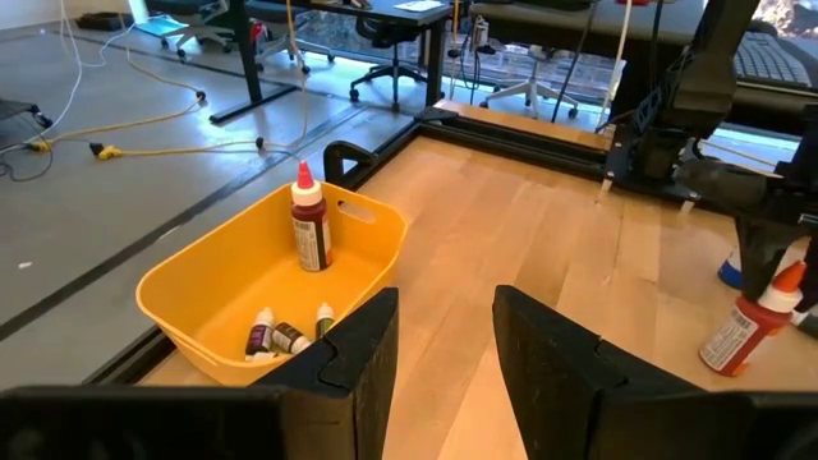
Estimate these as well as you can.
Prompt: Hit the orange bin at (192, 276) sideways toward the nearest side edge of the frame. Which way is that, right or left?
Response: left

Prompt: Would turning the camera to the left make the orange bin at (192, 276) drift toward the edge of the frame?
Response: no

